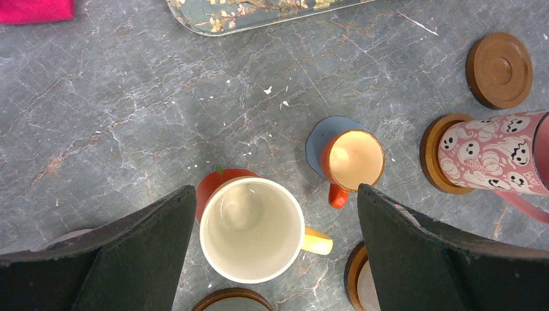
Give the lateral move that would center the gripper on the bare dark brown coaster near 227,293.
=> Left: 0.054 metres.
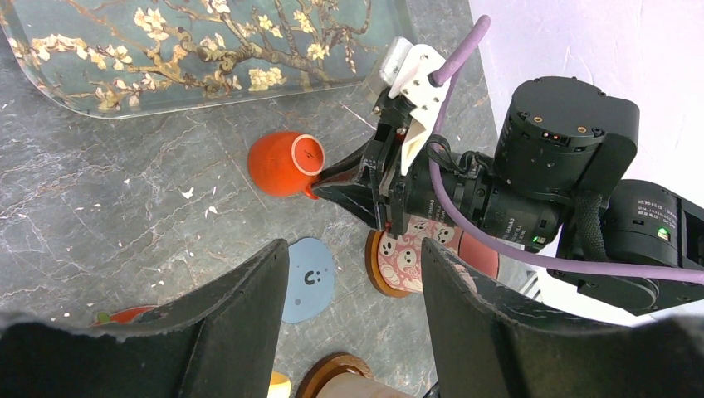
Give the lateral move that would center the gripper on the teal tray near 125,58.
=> Left: 0.178 metres.
